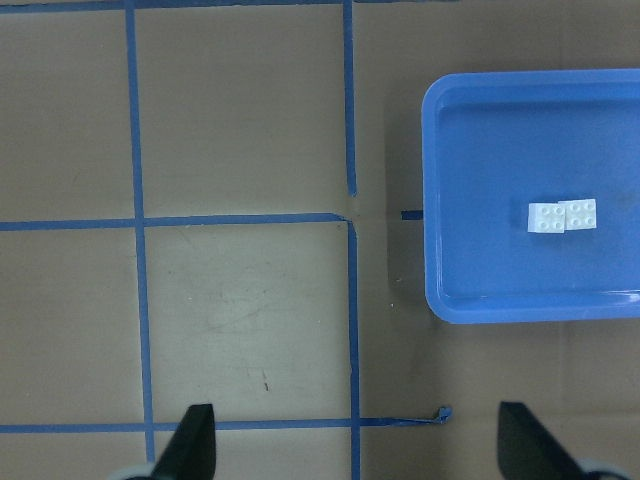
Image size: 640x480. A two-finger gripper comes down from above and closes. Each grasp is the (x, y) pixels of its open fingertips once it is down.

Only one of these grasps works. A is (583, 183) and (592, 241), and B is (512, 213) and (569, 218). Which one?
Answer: A

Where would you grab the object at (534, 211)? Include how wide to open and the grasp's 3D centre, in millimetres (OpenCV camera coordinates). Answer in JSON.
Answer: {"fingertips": [[556, 192], [559, 240]], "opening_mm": 53, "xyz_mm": [264, -29, 520]}

